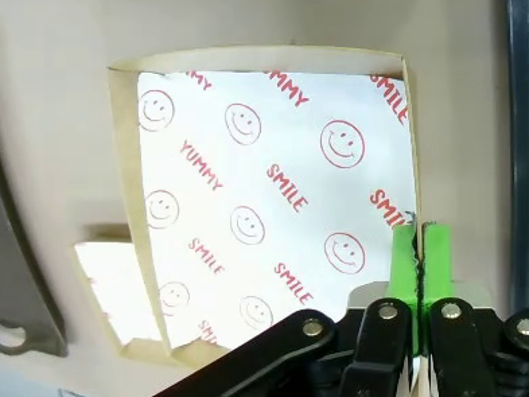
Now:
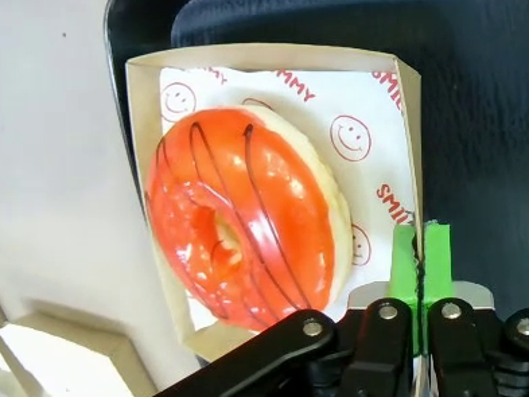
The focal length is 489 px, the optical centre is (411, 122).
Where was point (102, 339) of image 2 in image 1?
hidden
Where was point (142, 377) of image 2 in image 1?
hidden
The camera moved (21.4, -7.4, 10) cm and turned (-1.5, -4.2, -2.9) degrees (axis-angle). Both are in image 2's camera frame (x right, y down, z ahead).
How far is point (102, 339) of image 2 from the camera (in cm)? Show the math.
In image 1: hidden, so can't triangulate
Depth ≈ 27.5 cm
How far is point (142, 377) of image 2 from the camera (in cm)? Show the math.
In image 1: hidden, so can't triangulate
Depth ≈ 28.8 cm
